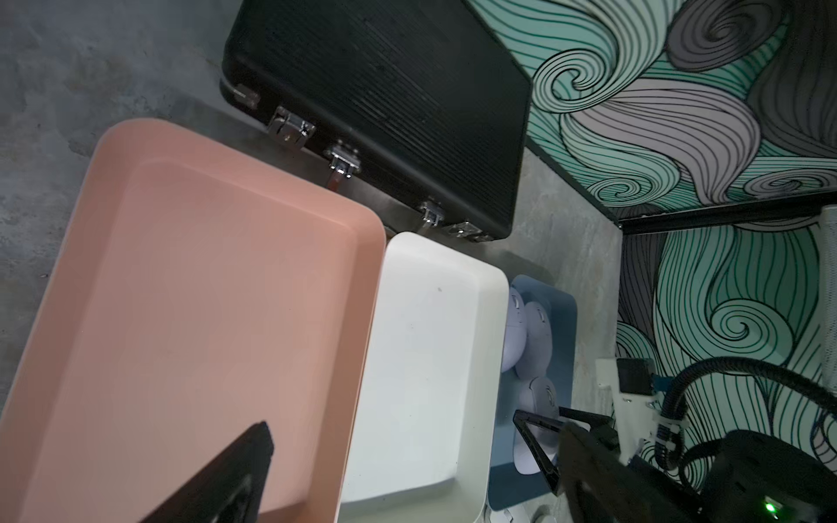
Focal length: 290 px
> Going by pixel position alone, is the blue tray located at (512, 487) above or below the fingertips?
In the image, the blue tray located at (512, 487) is below the fingertips.
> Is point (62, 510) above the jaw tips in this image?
No.
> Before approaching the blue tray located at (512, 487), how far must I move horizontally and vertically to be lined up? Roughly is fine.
Shift it 13 cm right and 33 cm down.
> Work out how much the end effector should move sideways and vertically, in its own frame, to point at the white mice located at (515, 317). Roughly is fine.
It's 14 cm right and 14 cm down.
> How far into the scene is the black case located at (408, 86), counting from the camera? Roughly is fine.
26 cm, roughly.
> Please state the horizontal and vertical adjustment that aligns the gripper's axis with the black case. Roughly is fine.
Slide 0 cm left and 10 cm up.
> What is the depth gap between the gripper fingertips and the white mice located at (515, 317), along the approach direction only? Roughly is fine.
About 26 cm.
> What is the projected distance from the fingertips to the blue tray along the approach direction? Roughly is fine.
16 cm or so.
